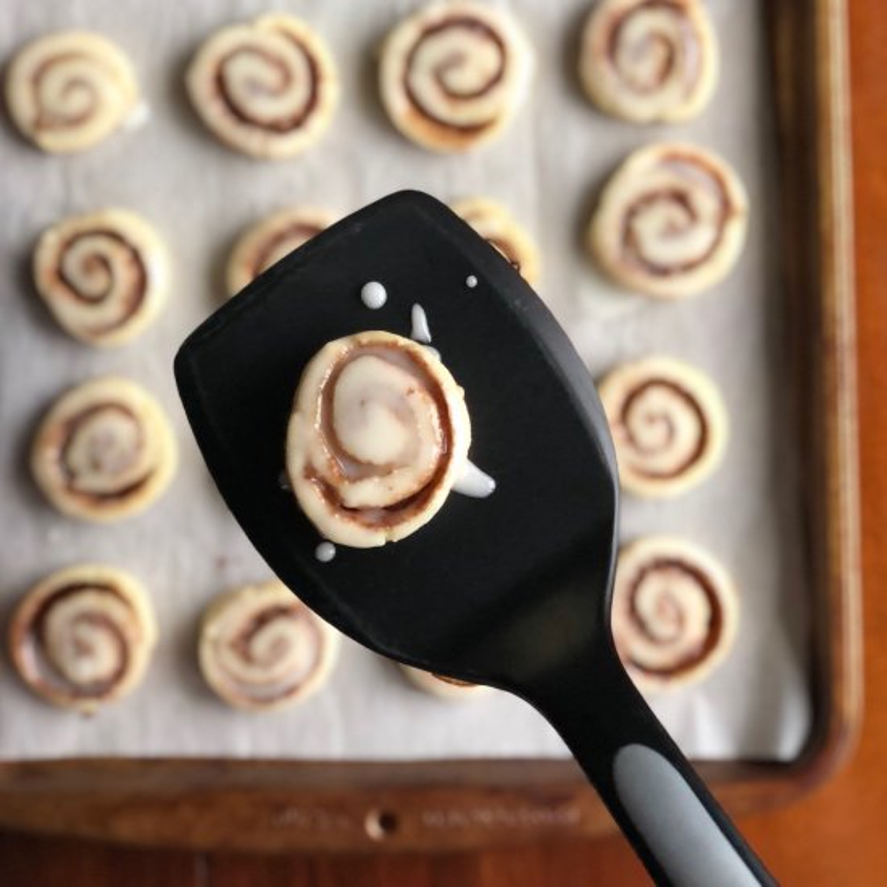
<question>Can you tell how far the unbaked cookie dough swirl near (374, 439) is from the camera?</question>
<answer>0.363 meters</answer>
<question>camera distance: the spot at pixel (716, 739) less than the silicone spatula head near (520, 439)?</question>
<answer>nope</answer>
<question>Depth reading at the spot at pixel (699, 403)?</question>
<answer>0.524 meters</answer>
<question>What distance separates the spot at pixel (728, 26) from the camera?</question>
<answer>0.531 meters</answer>
